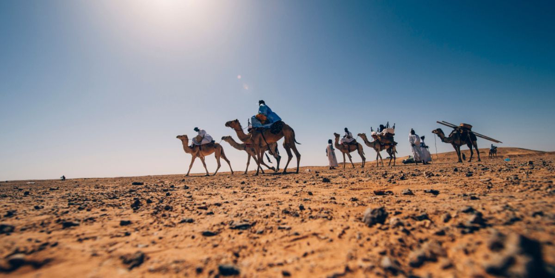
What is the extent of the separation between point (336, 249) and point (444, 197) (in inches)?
108

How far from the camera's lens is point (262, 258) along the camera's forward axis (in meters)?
2.08

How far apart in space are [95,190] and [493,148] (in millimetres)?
38842

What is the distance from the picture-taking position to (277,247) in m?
2.29

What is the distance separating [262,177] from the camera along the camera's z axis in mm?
10609

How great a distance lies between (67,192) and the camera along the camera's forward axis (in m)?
6.75

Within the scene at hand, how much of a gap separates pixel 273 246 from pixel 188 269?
34.1 inches

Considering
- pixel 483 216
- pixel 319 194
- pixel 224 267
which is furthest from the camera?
pixel 319 194

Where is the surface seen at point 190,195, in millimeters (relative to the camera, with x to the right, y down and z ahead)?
(-2242, 1445, 5504)

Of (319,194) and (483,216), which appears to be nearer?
(483,216)

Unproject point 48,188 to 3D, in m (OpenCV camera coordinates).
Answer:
(-9.10, 1.96, 8.50)

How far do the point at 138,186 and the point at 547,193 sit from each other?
10484 millimetres

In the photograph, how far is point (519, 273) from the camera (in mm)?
1295

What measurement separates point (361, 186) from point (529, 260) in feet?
15.0

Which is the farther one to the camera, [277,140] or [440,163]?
[440,163]

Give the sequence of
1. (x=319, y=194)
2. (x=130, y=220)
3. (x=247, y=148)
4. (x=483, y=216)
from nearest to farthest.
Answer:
(x=483, y=216) → (x=130, y=220) → (x=319, y=194) → (x=247, y=148)

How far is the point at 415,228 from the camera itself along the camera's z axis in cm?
241

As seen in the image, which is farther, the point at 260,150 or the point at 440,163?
the point at 440,163

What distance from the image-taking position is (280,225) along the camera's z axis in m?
2.90

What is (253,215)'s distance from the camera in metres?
3.37

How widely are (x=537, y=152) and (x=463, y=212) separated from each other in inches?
1837

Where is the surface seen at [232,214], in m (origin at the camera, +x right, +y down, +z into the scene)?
(-0.73, 1.23, 3.50)

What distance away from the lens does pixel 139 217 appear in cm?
348
